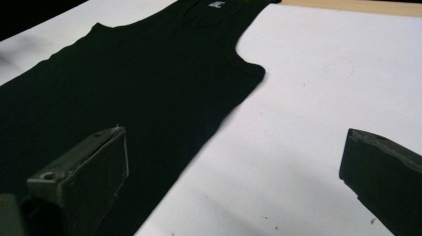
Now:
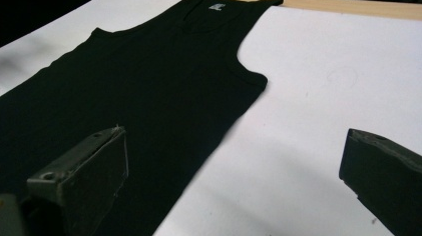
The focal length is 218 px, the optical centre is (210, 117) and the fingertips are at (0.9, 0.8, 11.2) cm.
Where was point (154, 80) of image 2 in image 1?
[153, 71]
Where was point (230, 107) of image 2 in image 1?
[227, 96]
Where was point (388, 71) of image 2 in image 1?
[385, 63]
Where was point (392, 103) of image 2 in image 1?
[390, 93]
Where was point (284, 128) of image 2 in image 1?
[281, 116]
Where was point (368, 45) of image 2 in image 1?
[365, 39]
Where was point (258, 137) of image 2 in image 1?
[255, 125]
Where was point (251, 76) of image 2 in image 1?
[248, 67]
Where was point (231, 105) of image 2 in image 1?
[228, 94]
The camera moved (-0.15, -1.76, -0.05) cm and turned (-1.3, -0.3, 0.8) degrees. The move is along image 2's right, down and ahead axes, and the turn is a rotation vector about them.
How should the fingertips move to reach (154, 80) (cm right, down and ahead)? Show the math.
Match in image 1: (153, 71)
Lens distortion: small
Without the rotation = (153, 71) rotated by (1.3, 0.3, -0.8) degrees = (153, 67)
Parallax in y = 67 - 80 = -13 px
Pixels from centre = 67 - 117 = -50 px
Depth = (focal length * move down - pixels from centre * move ahead) / parallax = (218 * (-1.76) - (-50) * (-0.05)) / (-13) = (-383.68 - 2.5) / (-13) = -386.18 / (-13) = 29.7 cm
Right of the camera = (x - centre x) * depth / focal length = (154 - 210) * 29.7 / 218 = -7.6 cm
Down from the camera = (y - centre y) * depth / focal length = (80 - 117) * 29.7 / 218 = -5.0 cm
Offset = (right, down, depth) - fingertips = (-7.6, -5.0, 29.7) - (0.9, 0.8, 11.2) = (-8.5, -5.8, 18.5) cm
Between the fingers? no
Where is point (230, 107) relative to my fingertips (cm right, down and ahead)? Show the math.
Match in image 1: (227, 96)
Lens distortion: small
Without the rotation = (227, 96) rotated by (1.3, 0.3, -0.8) degrees = (228, 91)
Parallax in y = 91 - 107 = -16 px
Pixels from centre = 91 - 117 = -26 px
Depth = (focal length * move down - pixels from centre * move ahead) / parallax = (218 * (-1.76) - (-26) * (-0.05)) / (-16) = (-383.68 - 1.3) / (-16) = -384.98 / (-16) = 24.1 cm
Right of the camera = (x - centre x) * depth / focal length = (230 - 210) * 24.1 / 218 = 2.2 cm
Down from the camera = (y - centre y) * depth / focal length = (107 - 117) * 24.1 / 218 = -1.1 cm
Offset = (right, down, depth) - fingertips = (2.2, -1.1, 24.1) - (0.9, 0.8, 11.2) = (1.3, -1.9, 12.9) cm
Between the fingers? no
